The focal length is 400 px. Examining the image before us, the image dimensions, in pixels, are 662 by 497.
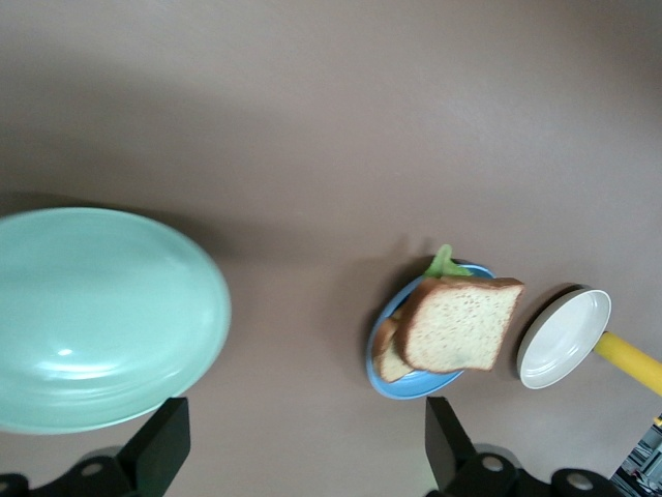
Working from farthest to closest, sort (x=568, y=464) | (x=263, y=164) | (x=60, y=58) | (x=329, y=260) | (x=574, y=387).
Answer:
(x=568, y=464) > (x=574, y=387) > (x=329, y=260) > (x=263, y=164) > (x=60, y=58)

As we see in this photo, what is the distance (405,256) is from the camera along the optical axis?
0.442m

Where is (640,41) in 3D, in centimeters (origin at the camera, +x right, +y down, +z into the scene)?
(34.3, -23.6, 44.6)

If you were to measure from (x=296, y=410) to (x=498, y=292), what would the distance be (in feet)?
0.887

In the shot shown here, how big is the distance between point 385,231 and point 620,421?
1.085 m

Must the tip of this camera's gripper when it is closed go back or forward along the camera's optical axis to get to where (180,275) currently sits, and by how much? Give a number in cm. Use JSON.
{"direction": "forward", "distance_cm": 16.5}

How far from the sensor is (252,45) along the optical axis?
28.3 cm

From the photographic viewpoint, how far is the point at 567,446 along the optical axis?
97.7 cm

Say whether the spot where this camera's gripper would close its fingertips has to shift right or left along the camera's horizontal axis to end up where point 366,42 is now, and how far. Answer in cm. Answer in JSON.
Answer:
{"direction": "right", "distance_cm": 3.6}

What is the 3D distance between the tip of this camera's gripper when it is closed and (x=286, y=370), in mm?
289

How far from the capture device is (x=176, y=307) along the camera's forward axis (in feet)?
1.121

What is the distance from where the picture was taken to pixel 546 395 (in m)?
0.779

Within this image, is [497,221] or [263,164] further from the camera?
[497,221]

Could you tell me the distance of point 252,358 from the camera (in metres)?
0.415

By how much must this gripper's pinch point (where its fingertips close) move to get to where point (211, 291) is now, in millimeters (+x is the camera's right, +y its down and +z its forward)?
(-94, -30, 175)

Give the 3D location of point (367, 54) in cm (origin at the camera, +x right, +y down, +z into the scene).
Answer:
(2.7, -16.0, 32.1)

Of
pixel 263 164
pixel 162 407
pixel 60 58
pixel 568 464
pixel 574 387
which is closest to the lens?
pixel 162 407

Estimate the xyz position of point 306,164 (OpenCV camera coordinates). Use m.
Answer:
(-0.024, -0.076, 0.342)

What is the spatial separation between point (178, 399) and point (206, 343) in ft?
0.744

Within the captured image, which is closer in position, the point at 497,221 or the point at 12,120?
the point at 12,120

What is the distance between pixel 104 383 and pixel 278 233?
0.199 m

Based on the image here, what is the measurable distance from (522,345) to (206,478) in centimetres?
48.3

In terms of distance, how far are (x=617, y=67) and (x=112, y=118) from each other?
20.31 inches

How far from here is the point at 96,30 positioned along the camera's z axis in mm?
242

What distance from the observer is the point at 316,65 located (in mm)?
308

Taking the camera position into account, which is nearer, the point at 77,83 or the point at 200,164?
the point at 77,83

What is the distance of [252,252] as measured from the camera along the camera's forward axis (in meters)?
0.358
